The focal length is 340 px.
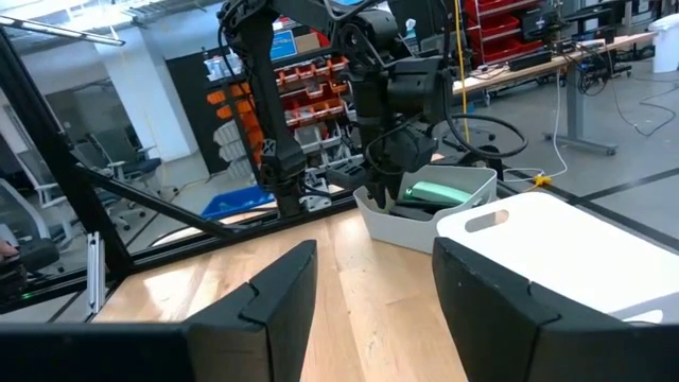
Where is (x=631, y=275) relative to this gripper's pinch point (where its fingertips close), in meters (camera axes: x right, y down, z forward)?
(0.245, 0.055, 0.187)

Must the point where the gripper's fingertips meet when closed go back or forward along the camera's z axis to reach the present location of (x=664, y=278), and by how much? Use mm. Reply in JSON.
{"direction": "forward", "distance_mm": 153}

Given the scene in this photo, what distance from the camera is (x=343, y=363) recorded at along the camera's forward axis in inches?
13.95

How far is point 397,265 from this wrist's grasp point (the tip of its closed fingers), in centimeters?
39.5

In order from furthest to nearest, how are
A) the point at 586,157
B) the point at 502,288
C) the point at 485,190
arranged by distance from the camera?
1. the point at 586,157
2. the point at 485,190
3. the point at 502,288

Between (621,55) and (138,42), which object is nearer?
(621,55)

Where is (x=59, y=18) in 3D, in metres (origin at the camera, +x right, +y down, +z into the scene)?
(-3.322, -2.057, 4.022)

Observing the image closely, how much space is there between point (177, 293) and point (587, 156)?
3.064m

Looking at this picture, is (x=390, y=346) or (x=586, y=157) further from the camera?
(x=586, y=157)

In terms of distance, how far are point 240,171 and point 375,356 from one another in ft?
9.024

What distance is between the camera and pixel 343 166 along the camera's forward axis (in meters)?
0.493

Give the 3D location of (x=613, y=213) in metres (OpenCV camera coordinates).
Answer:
(1.543, 0.123, 1.906)

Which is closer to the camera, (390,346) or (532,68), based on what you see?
(390,346)

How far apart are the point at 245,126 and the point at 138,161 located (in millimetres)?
2499

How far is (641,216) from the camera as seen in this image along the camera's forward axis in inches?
71.64

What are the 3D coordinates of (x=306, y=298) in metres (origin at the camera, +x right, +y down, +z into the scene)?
(-0.008, 0.027, 0.086)

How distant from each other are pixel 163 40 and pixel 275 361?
5373 millimetres

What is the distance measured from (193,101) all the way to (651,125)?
468.9cm

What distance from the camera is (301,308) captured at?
0.081 m

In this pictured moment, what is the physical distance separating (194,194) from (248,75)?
339.7cm

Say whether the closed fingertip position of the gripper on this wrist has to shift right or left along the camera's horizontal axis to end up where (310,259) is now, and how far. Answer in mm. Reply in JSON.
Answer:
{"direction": "left", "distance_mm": 18}

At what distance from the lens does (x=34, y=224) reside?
110.20 inches

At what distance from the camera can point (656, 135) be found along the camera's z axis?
2.666m

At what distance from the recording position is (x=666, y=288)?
246mm

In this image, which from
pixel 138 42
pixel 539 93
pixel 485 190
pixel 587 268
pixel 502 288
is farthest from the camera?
pixel 539 93

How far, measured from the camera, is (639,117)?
10.122ft

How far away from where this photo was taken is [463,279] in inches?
3.30
